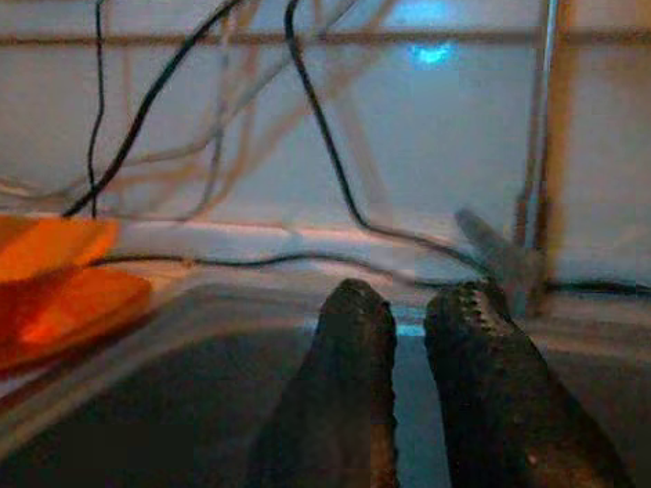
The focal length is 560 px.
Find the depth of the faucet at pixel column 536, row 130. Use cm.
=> 36.3 centimeters
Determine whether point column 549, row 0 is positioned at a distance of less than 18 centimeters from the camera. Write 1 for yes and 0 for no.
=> 0
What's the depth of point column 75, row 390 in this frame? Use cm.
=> 31.5 centimeters
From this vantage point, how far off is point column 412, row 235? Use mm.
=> 461 millimeters
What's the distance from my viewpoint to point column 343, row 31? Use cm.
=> 42.4 centimeters
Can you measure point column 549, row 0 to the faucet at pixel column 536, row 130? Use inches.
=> 3.2 inches
